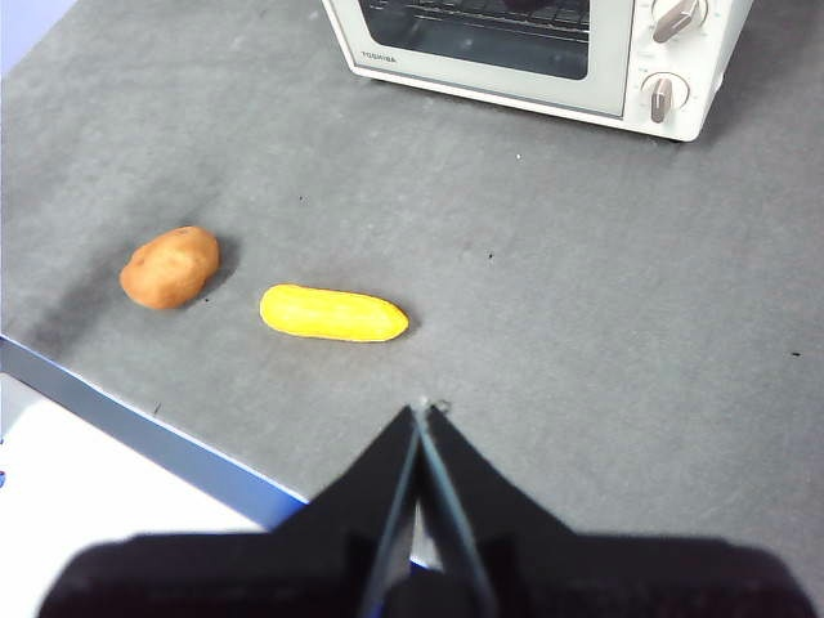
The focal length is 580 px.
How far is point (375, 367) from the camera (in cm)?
50.0
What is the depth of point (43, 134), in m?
0.74
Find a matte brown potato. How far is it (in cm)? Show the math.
Pixel: (168, 271)
Edge pixels: (128, 294), (217, 243)
Apparent size = √((217 − 128)² + (294 − 243)²) = 103 px
Physical size ≈ 9.2 cm
Depth = focal length × physical size / apparent size = 580 × 9.2 / 103 = 51.8 cm
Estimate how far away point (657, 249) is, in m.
0.49
